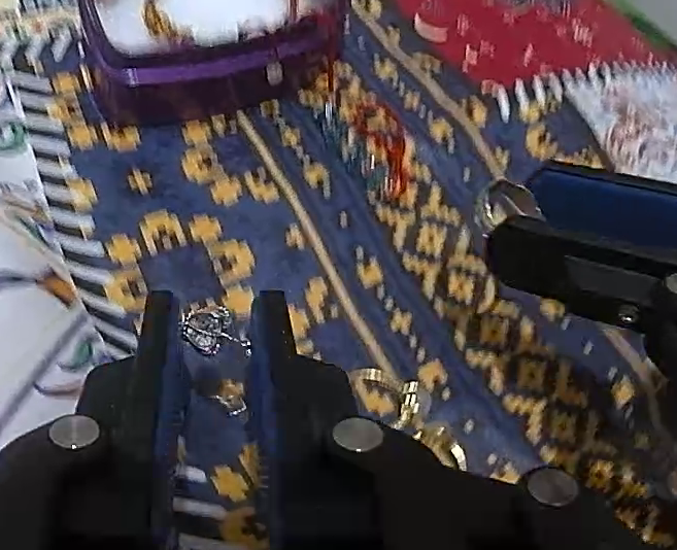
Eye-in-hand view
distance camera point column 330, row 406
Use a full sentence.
In camera coordinates, point column 330, row 406 has a depth of 9.6 centimetres.

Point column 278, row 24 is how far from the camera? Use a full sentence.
The camera is separated from point column 278, row 24 by 18.7 centimetres.

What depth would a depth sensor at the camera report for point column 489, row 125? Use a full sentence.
Along the camera's viewing axis, point column 489, row 125 is 21.9 centimetres out.

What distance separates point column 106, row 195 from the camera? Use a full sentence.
The camera is separated from point column 106, row 195 by 17.6 centimetres.

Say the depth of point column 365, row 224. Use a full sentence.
Along the camera's viewing axis, point column 365, row 224 is 19.1 centimetres out.

